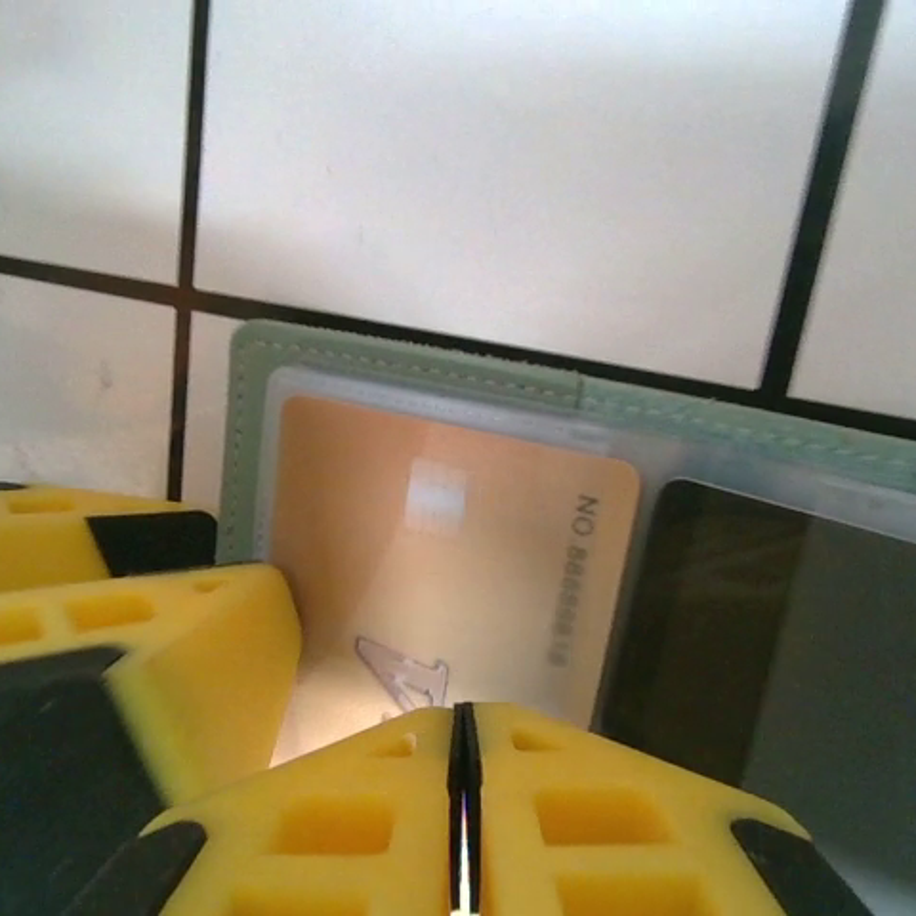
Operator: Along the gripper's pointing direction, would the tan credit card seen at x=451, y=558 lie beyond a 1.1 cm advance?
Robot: yes
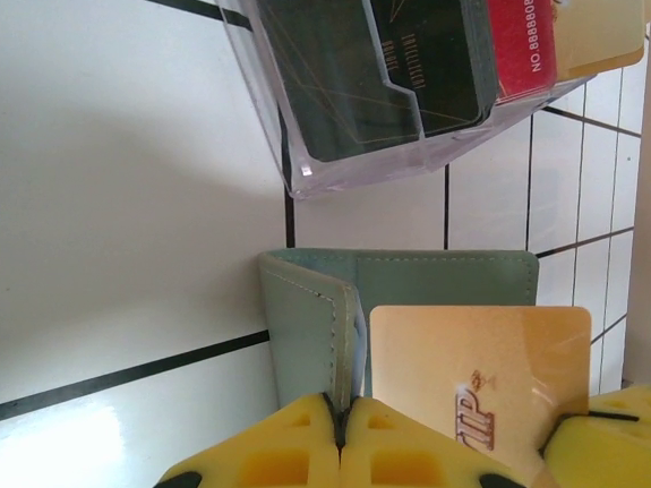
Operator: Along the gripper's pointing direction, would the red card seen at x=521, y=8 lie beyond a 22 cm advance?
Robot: no
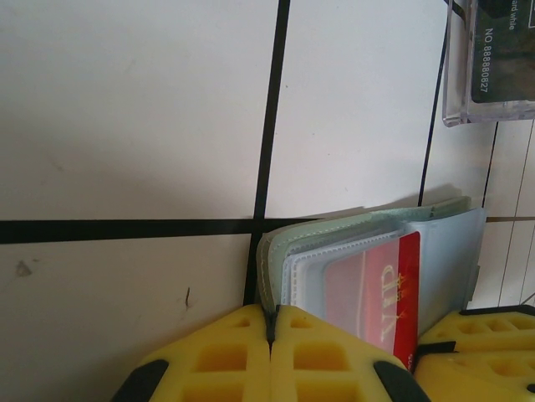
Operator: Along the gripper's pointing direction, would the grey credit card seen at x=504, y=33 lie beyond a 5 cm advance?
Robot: yes
